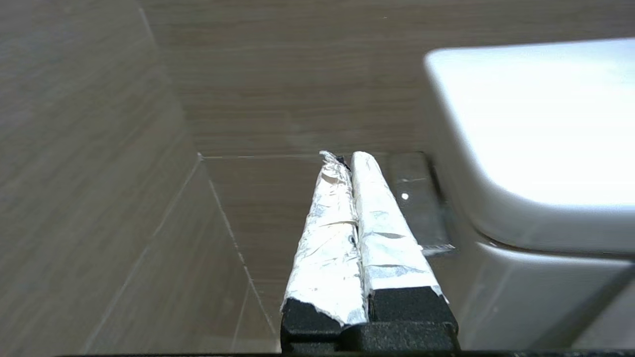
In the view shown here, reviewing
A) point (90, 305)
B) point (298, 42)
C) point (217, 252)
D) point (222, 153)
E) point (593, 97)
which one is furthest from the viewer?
point (217, 252)

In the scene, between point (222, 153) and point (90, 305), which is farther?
point (222, 153)

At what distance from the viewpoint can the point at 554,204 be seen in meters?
0.133

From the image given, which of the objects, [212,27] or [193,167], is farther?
[193,167]

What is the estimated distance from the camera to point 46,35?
0.808 feet

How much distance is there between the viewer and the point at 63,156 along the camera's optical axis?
0.259 meters

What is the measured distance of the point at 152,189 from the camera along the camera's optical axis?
38.0 cm

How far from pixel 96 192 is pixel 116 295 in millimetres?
104

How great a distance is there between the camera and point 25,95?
229 millimetres

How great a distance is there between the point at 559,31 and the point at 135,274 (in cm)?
51.6

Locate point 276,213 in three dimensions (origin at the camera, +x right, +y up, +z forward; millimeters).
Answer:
(-66, -47, 514)

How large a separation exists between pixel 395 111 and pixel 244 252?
36.0 centimetres

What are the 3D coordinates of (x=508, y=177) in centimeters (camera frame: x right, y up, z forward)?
(8.5, 0.3, 14.4)

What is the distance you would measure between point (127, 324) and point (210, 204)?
0.685 feet

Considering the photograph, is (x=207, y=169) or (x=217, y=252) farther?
(x=217, y=252)

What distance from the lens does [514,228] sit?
0.140 metres

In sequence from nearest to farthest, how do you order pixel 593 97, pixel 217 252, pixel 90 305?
1. pixel 593 97
2. pixel 90 305
3. pixel 217 252

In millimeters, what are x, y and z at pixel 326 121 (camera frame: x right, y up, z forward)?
(11, 78, 408)

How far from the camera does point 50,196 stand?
9.71 inches

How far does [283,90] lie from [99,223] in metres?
0.234

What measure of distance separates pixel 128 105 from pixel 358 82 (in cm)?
25.1

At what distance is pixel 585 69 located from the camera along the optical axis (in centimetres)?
22.0

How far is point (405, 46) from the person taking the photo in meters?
0.349
